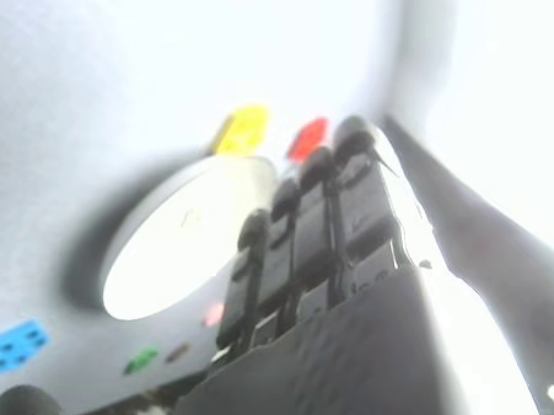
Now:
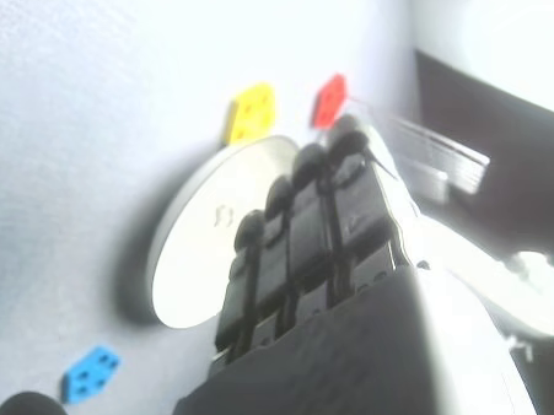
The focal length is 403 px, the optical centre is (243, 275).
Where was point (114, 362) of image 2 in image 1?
[42, 341]
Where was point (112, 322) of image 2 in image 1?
[53, 299]
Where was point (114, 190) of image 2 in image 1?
[99, 168]
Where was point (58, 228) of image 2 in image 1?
[33, 190]
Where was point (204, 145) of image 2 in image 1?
[190, 150]
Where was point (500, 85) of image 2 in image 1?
[451, 167]
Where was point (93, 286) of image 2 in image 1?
[48, 257]
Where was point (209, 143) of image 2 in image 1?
[196, 148]
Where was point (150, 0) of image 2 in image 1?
[189, 0]
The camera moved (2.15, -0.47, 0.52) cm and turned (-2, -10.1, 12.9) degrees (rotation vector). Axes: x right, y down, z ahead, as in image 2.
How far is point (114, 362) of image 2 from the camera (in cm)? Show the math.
Match in image 1: (42, 341)
Lens distortion: small
Without the rotation = (42, 341) rotated by (2, 10.1, -12.9) degrees = (141, 355)
Disparity in x = 141 - 114 = 27 px
Pixels from centre = 141 - 243 = -102 px
Depth = (focal length * move right - pixels from centre * move ahead) / disparity = (403 * 2.15 - (-102) * 0.52) / 27 = (866.45 - (-53.04)) / 27 = 919.49 / 27 = 34.1 cm
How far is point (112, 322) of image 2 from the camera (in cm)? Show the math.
Match in image 1: (53, 299)
Lens distortion: small
Without the rotation = (53, 299) rotated by (2, 10.1, -12.9) degrees = (142, 315)
Disparity in x = 142 - 112 = 30 px
Pixels from centre = 142 - 243 = -101 px
Depth = (focal length * move right - pixels from centre * move ahead) / disparity = (403 * 2.15 - (-101) * 0.52) / 30 = (866.45 - (-52.52)) / 30 = 918.97 / 30 = 30.6 cm
